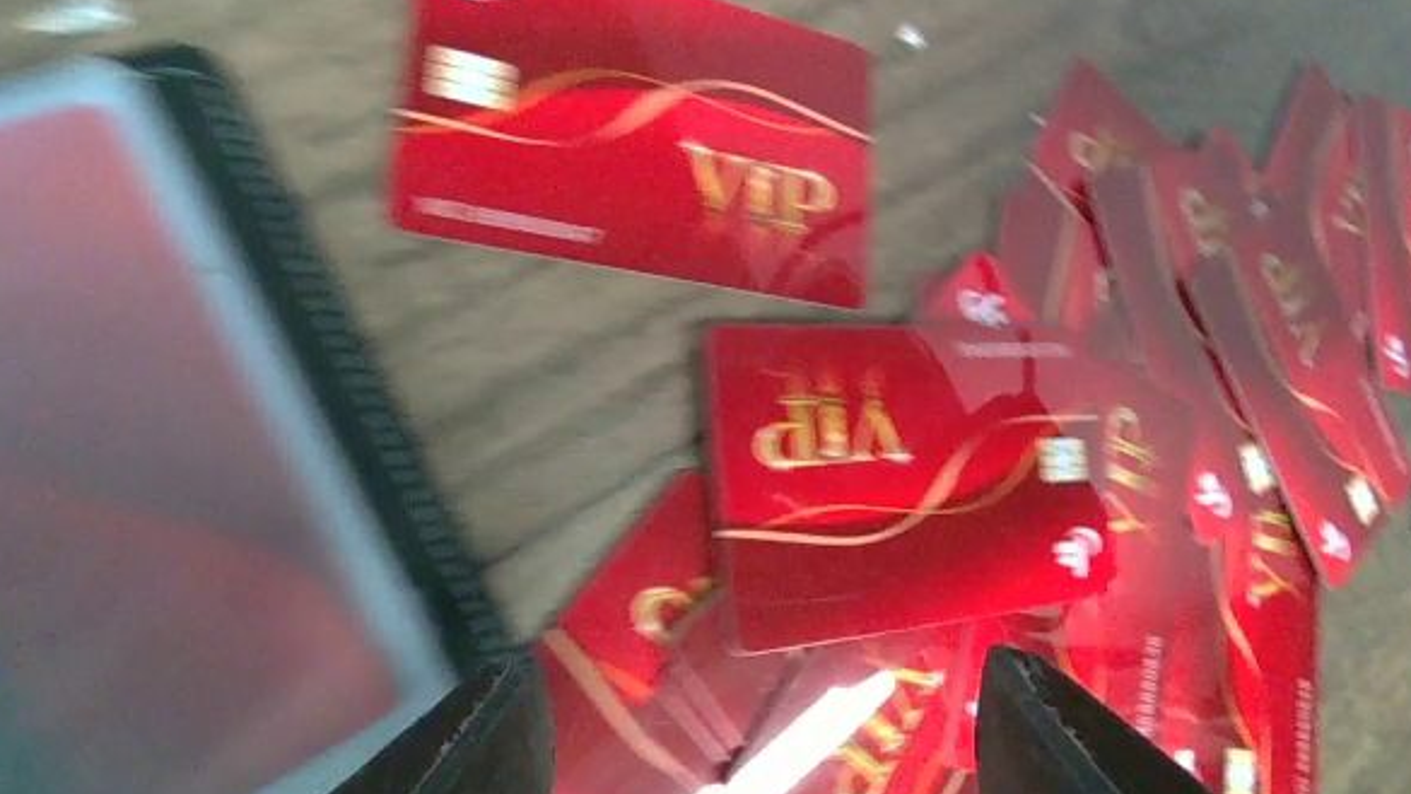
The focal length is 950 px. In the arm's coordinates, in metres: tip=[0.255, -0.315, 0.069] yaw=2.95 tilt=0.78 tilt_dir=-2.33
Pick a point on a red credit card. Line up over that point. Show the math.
Red credit card: at (609, 117)
Spot straight below the gripper: (595, 661)
Error right in the image ~ 0.000 m
Error up in the image ~ 0.088 m
Image right, in the arm's axes = (cos(yaw), sin(yaw)) = (cos(2.95), sin(2.95)) = (-0.982, 0.190)
Image up, in the arm's axes = (-sin(yaw), cos(yaw)) = (-0.190, -0.982)
Move = error right * image right + error up * image up = 0.000 * (-0.982, 0.190) + 0.088 * (-0.190, -0.982) = (-0.017, -0.086) m
Target = tip + move = (0.255, -0.315) + (-0.017, -0.086) = (0.238, -0.401) m
Length of the move = sqrt((-0.017)**2 + (-0.086)**2) = 0.088 m
Lined up before moving (within 0.02 m)? 0.088 >= 0.02, so no
